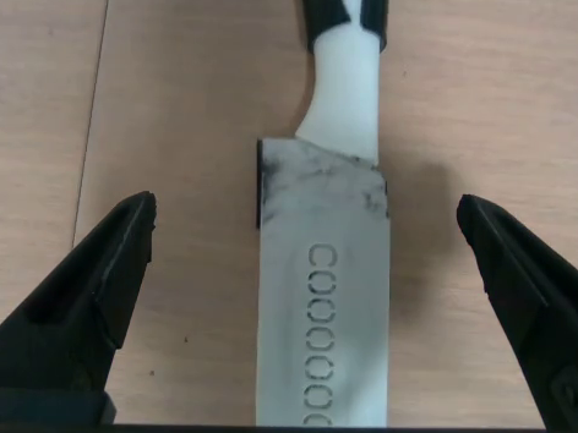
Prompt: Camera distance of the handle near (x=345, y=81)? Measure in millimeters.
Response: The handle near (x=345, y=81) sits about 152 mm away.

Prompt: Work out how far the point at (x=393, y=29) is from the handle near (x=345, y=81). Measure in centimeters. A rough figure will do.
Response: I'd say 4 cm.

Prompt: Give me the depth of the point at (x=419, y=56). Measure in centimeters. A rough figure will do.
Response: Maybe 17 cm.

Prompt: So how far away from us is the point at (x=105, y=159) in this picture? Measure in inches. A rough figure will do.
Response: About 6 in from the camera.

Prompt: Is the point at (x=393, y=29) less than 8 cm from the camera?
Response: nope

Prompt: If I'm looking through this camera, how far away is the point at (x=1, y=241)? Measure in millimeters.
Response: It's roughly 149 mm from the lens.

